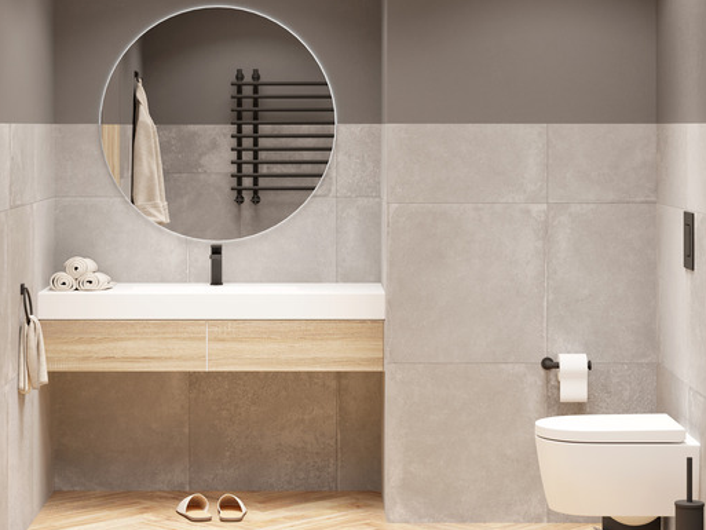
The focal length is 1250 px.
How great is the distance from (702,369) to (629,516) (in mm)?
648

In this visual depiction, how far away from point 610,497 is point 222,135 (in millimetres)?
2086

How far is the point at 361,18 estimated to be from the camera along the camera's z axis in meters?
5.06

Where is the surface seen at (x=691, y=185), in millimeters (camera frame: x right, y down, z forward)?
(1130, -267, 4205)

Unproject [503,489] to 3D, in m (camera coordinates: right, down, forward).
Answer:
(0.57, 0.85, 4.76)

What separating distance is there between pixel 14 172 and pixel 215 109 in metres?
1.00

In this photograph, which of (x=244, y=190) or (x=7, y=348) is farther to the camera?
(x=244, y=190)

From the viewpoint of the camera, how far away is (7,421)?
4.28 metres

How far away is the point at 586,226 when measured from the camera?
470cm

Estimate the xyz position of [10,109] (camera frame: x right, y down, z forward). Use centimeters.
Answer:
(-119, -54, 428)

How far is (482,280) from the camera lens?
470cm

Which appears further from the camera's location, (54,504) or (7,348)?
(54,504)

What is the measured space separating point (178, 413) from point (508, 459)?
140 cm

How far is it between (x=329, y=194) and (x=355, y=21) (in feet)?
2.34

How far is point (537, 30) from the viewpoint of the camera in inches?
183

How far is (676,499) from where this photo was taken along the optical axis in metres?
4.16

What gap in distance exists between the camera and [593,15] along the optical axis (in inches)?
183

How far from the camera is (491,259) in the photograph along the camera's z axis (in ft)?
15.4

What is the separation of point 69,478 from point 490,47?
2471 millimetres

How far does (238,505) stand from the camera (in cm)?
488
